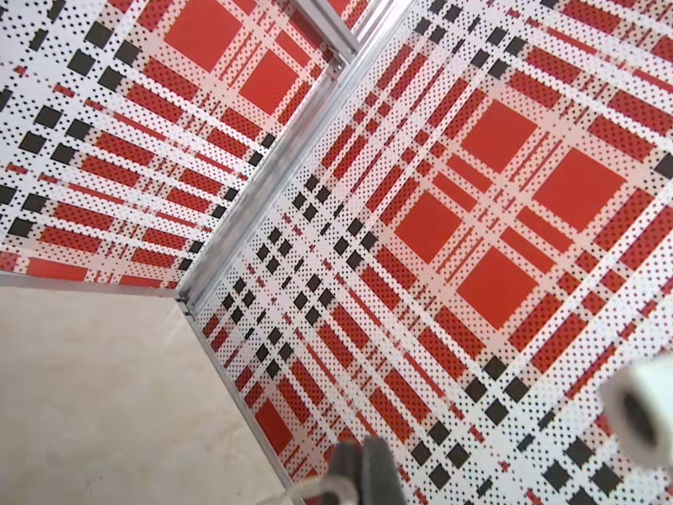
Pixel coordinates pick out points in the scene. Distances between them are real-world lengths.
1. Let me check the distance from the spot at column 603, row 318 to the spot at column 217, row 234. No need to be exact. Tell me briefly.
Estimated: 56 centimetres.
2. Which object has the greater depth, the spot at column 603, row 318 or the spot at column 217, row 234? Answer in a sentence.
That's the spot at column 217, row 234.
3. Compute the depth of the spot at column 601, row 132 in camera coordinates. No need to be exact. Answer in a sentence.
The spot at column 601, row 132 sits about 44 centimetres away.
4. So how far away from us is the spot at column 455, row 316 in this picture? No need to be exact. Answer in a sentence.
It's roughly 50 centimetres from the lens.
5. Between the spot at column 518, row 77 and the spot at column 606, row 5, how far is it? No need to be exact. Tell me briefly.
Looks like 12 centimetres.
6. Work out how far the spot at column 606, row 5 is from the camera's viewpoint. No need to be exact. Tell me briefly.
About 46 centimetres from the camera.
